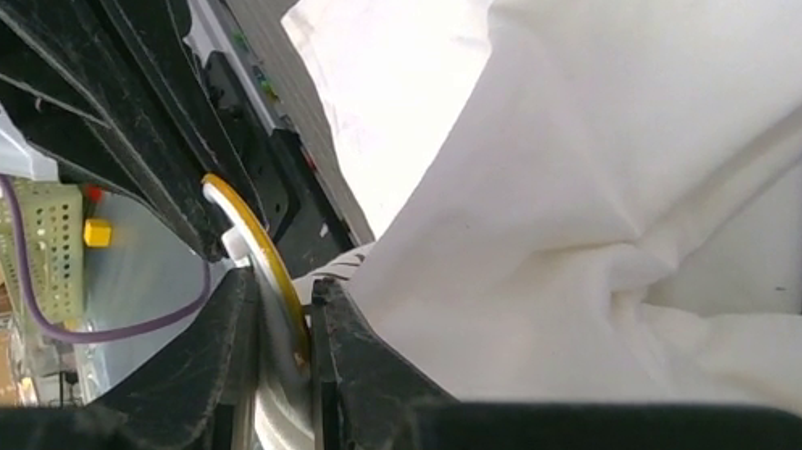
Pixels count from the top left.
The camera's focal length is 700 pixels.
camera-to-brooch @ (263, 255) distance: 0.14 meters
